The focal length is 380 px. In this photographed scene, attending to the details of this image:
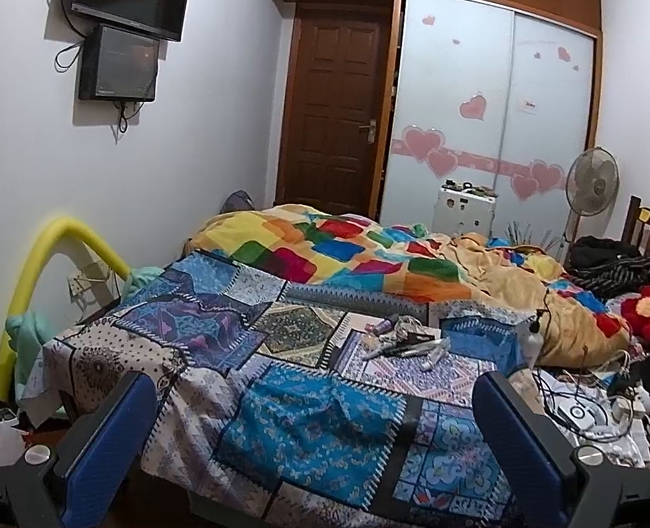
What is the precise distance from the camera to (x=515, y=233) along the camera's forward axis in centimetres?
244.3

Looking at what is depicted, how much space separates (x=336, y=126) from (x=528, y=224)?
1.73 m

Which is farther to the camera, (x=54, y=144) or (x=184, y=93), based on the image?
(x=184, y=93)

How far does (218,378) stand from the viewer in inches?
22.68

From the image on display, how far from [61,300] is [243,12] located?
6.988 feet

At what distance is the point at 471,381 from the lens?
652 millimetres

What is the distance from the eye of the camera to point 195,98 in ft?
6.14

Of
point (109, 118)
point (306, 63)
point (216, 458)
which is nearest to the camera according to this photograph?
point (216, 458)

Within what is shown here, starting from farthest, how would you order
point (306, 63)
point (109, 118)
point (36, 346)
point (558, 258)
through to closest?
1. point (306, 63)
2. point (558, 258)
3. point (109, 118)
4. point (36, 346)

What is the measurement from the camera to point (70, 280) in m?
1.22

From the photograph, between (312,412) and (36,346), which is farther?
(36,346)

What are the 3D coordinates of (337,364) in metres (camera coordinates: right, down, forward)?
(0.023, 0.179, 0.663)

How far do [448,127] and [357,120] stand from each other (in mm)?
921

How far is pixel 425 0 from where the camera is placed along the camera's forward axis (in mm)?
2068

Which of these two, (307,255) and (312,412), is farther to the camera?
(307,255)

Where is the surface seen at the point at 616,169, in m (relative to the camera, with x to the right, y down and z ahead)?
(1.734, -0.560, 1.708)

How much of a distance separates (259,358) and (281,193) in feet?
9.27

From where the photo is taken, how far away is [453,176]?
2422mm

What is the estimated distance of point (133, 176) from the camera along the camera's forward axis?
1.52m

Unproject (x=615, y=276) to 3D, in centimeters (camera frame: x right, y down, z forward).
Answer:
(123.0, 4.8, 126.3)

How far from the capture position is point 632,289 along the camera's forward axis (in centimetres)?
122.0

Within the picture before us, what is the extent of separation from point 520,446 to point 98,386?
0.65 meters

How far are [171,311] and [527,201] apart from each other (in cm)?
245.4
